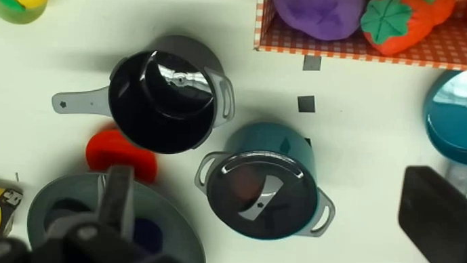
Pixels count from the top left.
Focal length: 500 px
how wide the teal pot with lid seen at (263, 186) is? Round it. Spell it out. twelve centimetres
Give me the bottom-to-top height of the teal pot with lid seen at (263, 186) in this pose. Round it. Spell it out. nine centimetres
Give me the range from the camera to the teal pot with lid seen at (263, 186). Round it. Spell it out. fifty centimetres
